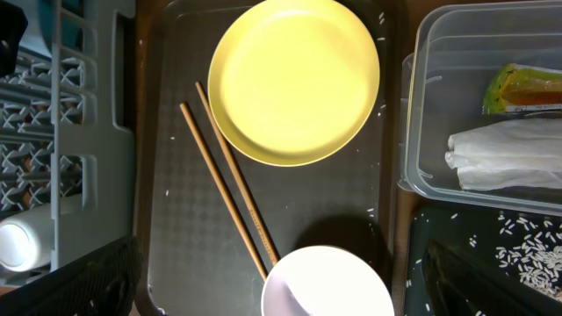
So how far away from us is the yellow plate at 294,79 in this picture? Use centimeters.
31.8 centimeters
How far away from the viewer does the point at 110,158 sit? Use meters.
0.349 meters
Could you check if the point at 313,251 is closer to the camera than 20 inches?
Yes
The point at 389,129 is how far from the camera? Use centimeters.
29.1 centimeters
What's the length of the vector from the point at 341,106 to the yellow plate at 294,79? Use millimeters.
61 millimeters
